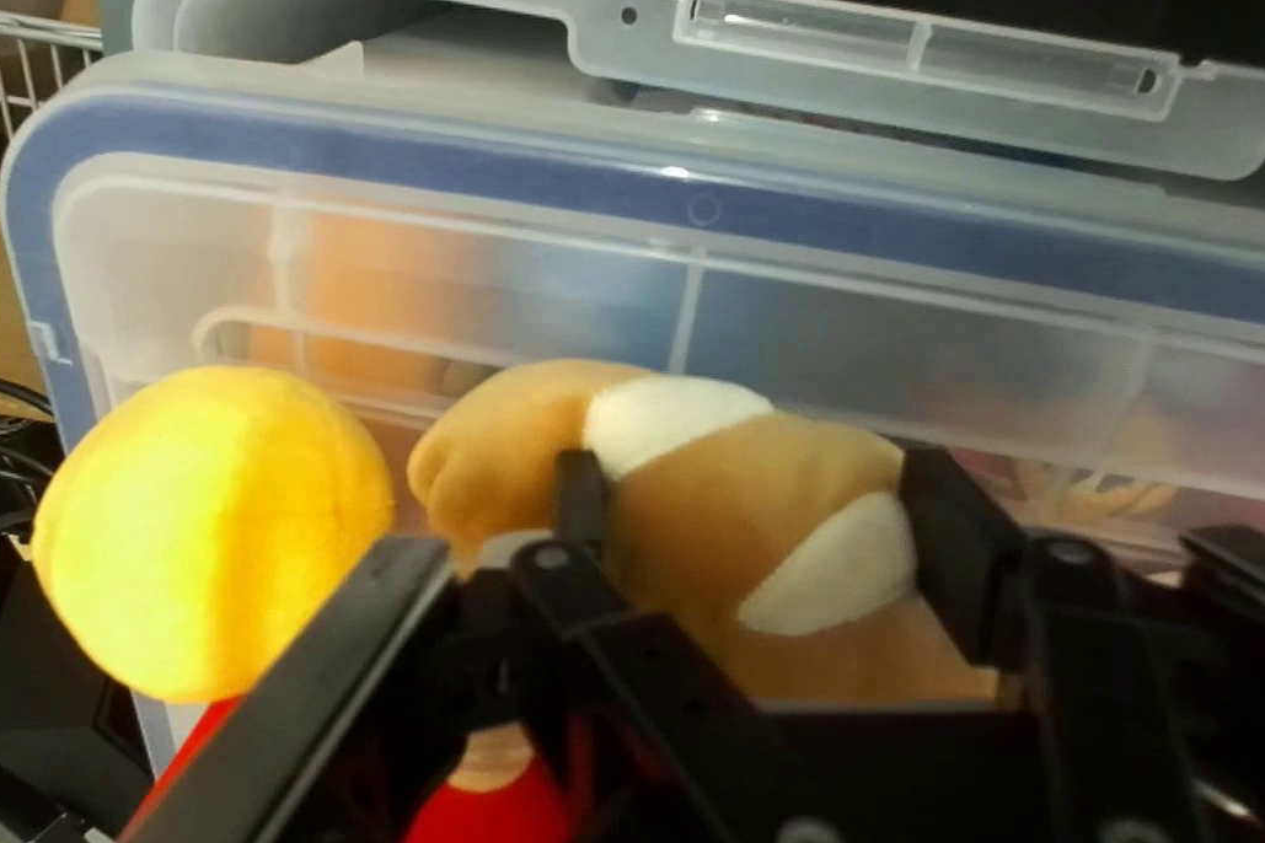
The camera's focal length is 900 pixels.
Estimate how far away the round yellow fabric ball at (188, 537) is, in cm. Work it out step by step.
Actual size ~ 6.5 cm
Edge pixels: (86, 655), (320, 389)
Size in the image = sqrt((320 - 86)**2 + (655 - 389)**2) = 354 px
Distance = focal length * actual size / size in the image = 900 * 6.5 / 354 = 16.5 cm
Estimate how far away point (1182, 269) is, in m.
0.167
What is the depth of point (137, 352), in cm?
20.4
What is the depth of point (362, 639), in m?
0.104
